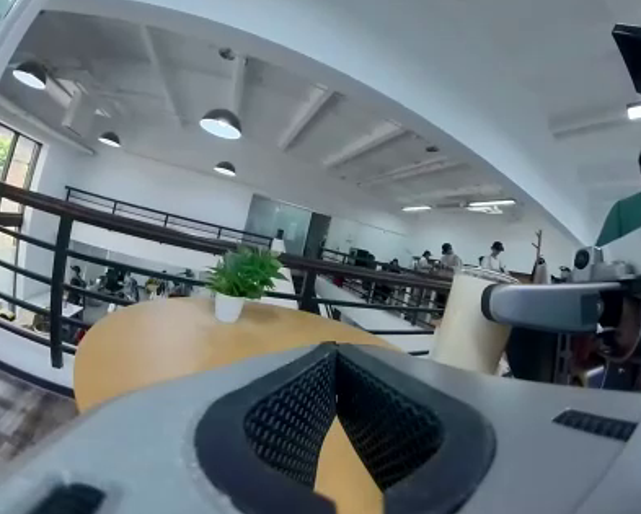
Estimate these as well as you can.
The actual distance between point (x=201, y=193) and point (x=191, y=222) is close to 0.82 m.
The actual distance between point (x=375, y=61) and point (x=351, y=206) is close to 5.92 m.
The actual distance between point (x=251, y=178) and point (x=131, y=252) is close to 3.75 m.
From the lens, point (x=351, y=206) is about 7.27 m away.
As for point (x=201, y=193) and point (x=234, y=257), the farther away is point (x=201, y=193).
